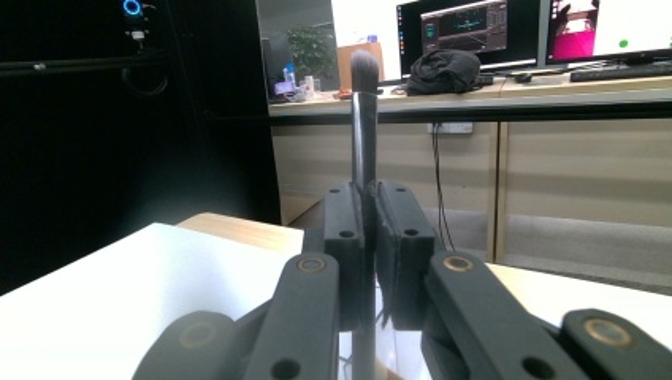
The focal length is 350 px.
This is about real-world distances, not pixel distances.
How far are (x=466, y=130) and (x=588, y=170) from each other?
432 millimetres

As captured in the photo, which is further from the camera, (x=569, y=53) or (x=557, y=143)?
(x=569, y=53)

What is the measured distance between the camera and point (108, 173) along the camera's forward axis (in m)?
1.338

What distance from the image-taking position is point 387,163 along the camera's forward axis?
157.3 cm

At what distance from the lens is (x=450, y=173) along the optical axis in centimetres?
144.2

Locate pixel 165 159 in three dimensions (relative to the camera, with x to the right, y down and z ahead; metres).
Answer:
(-0.778, -0.138, 1.573)

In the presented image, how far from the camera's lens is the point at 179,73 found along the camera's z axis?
56.08 inches

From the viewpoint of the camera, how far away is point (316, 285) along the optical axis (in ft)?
0.208

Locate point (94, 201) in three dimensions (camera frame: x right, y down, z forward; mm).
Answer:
(-908, 48, 1288)

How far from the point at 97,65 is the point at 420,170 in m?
1.342

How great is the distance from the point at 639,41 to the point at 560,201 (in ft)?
2.067

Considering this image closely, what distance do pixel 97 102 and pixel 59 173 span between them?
308 mm

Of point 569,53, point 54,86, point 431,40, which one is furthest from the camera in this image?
point 431,40

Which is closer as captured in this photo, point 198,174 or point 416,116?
point 416,116

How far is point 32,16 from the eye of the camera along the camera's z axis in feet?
3.698

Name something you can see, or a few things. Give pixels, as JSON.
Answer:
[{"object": "brush handle", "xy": [363, 143]}]

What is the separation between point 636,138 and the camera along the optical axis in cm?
109.5

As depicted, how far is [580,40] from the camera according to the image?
131.1 cm
